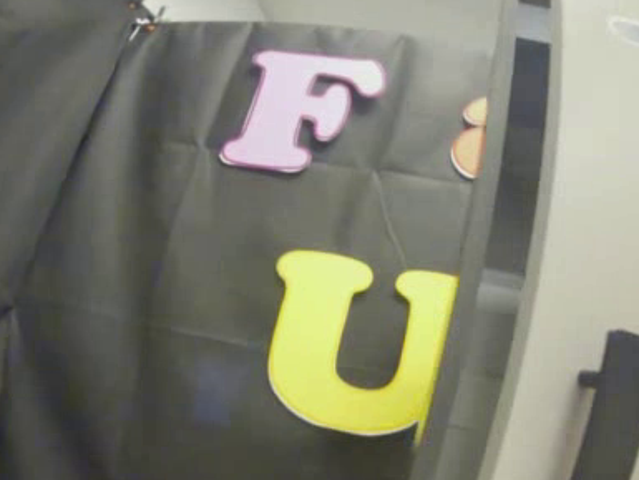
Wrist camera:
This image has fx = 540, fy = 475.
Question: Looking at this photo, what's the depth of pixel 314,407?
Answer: 843 millimeters.

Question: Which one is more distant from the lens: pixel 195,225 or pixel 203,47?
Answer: Pixel 203,47.

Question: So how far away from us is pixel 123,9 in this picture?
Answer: 1272 millimeters.

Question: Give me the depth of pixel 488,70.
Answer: 1162 millimeters.

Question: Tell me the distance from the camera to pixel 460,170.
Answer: 1044 millimeters.

